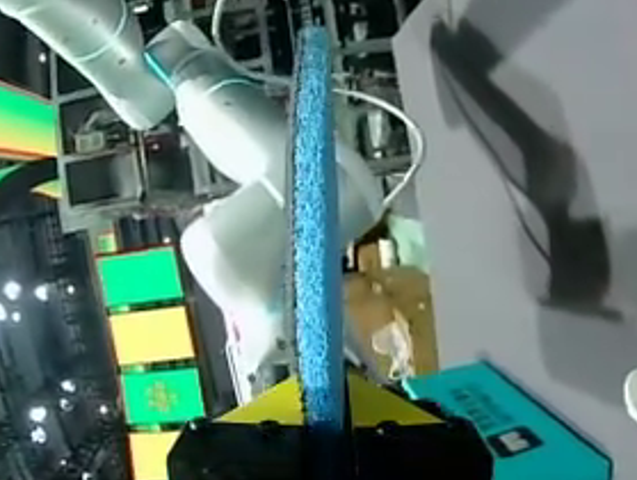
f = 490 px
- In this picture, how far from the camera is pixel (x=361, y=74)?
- 2.34 m
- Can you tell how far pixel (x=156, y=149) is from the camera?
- 2.42 m
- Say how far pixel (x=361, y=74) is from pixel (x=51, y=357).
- 6.33 m
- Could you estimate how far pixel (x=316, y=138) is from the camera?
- 0.10 m
